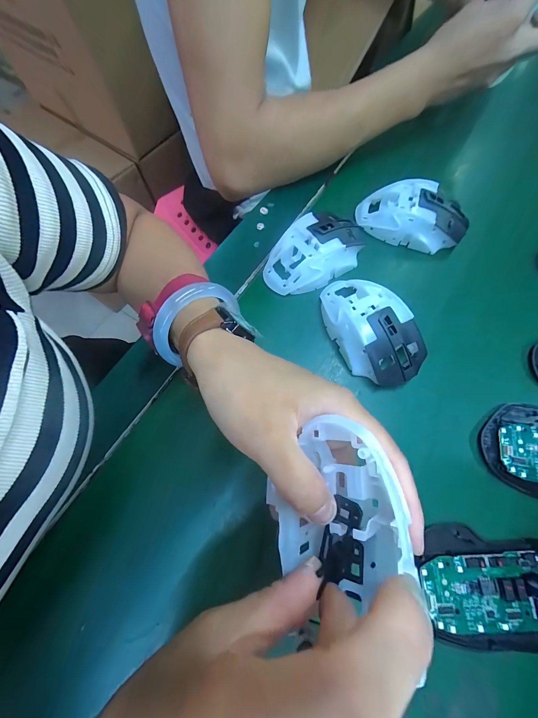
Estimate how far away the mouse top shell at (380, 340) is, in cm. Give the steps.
Opposite edges: (341, 280), (404, 384)
Actual size: about 11.3 cm
Apparent size = sqrt((404 - 341)^2 + (384 - 280)^2) = 122 px
Focal length: about 290 px
Distance = focal length * actual size / apparent size = 290 * 11.3 / 122 = 26.9 cm
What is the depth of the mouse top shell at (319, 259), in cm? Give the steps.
Opposite edges: (263, 281), (356, 225)
Actual size: about 11.1 cm
Apparent size = sqrt((356 - 263)^2 + (281 - 225)^2) = 109 px
Distance = focal length * actual size / apparent size = 290 * 11.1 / 109 = 29.5 cm
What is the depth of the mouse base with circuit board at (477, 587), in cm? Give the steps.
Opposite edges: (465, 524), (465, 648)
Actual size: about 8.6 cm
Apparent size = 648 - 524 = 124 px
Distance = focal length * actual size / apparent size = 290 * 8.6 / 124 = 20.1 cm
